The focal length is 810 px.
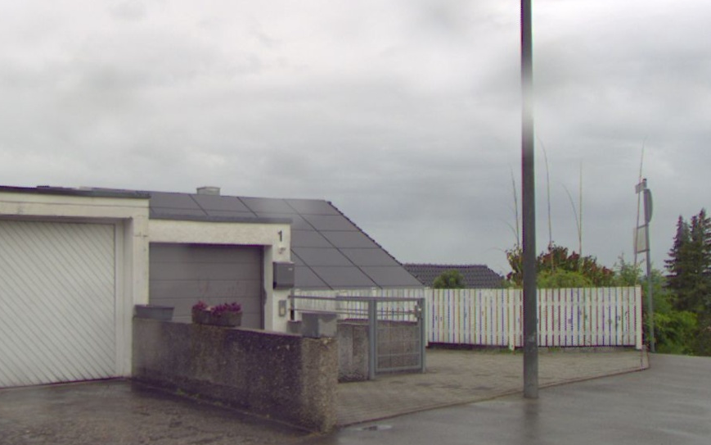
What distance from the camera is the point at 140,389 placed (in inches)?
394

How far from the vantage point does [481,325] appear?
15.6m

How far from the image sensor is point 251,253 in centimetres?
1296

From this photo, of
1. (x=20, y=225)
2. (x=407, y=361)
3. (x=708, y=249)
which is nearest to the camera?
(x=20, y=225)

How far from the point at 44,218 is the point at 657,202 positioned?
11.2m

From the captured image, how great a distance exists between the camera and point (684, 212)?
79675 mm

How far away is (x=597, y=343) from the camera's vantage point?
15.2 metres

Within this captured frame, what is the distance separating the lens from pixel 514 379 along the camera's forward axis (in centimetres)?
1055

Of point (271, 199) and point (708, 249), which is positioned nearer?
point (271, 199)

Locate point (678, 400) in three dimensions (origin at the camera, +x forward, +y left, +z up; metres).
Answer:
(9.16, -3.28, -1.79)

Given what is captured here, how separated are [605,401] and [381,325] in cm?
455

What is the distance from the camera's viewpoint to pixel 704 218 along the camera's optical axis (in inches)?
3051

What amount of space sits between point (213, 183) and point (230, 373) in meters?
16.3

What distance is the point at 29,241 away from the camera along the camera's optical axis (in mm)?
9533

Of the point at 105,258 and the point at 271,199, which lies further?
the point at 271,199

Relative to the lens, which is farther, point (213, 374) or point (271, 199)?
point (271, 199)

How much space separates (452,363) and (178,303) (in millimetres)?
4259

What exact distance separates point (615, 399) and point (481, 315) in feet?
21.2

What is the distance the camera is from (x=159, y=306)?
11754 mm

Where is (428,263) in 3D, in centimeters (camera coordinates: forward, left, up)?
(3783, -311, -180)

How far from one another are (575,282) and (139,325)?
29.0ft

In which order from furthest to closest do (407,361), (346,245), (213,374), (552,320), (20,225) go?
(346,245)
(552,320)
(407,361)
(20,225)
(213,374)

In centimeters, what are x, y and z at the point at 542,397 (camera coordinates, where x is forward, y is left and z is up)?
(927, -197, -183)
